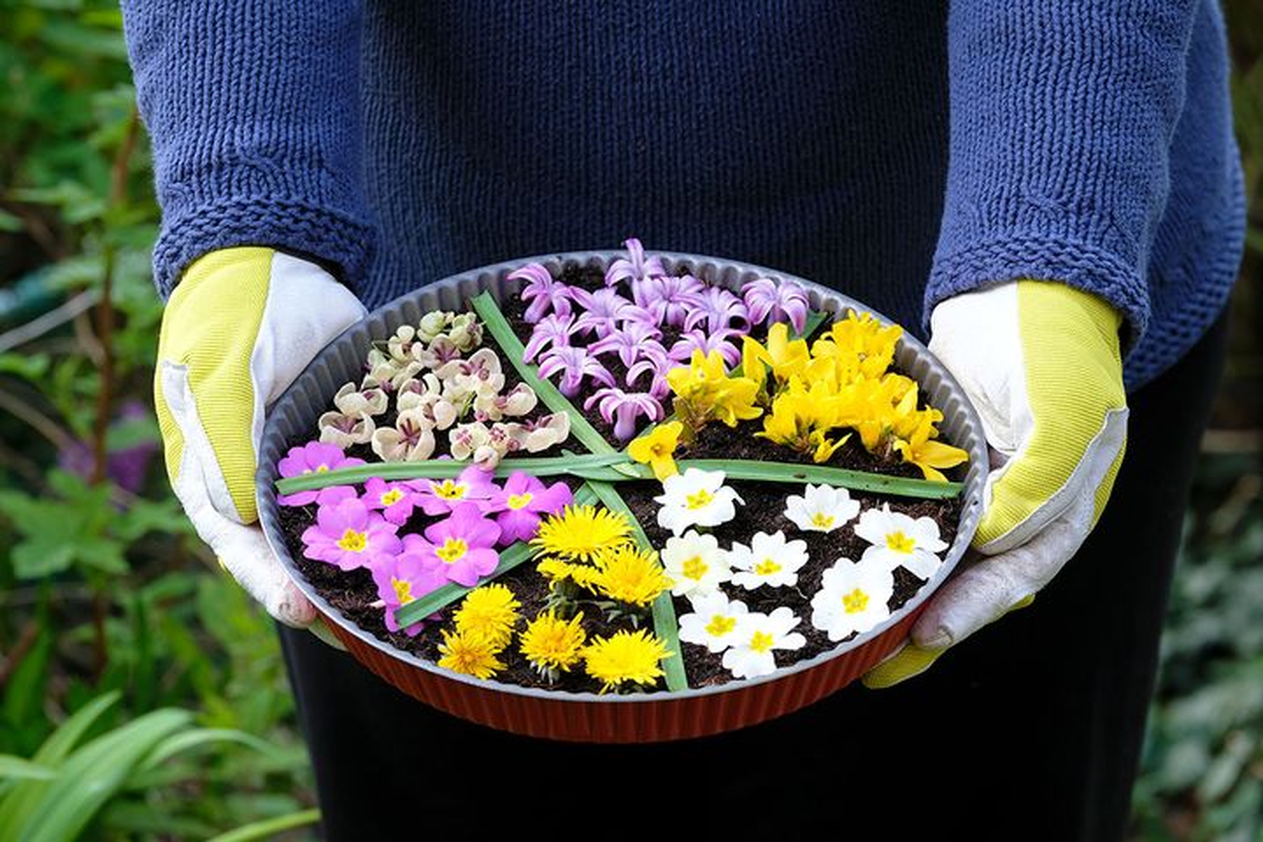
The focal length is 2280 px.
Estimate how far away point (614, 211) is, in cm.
107.9
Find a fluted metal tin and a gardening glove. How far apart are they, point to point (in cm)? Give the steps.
Fluted metal tin: pixel (588, 704), depth ≈ 84.8 cm
Gardening glove: pixel (1032, 442), depth ≈ 91.8 cm
Difference in the image plane ≈ 20.2 cm
Depth difference = 91.8 − 84.8 = 7.0 cm
Straight-line distance = √(difference in the image plane² + depth difference²) = √(20.2² + 7.0²) = 21.4 cm
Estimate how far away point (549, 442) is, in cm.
95.0
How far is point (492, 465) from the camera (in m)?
0.929
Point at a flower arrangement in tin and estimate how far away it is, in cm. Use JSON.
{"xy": [625, 483], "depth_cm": 93.9}
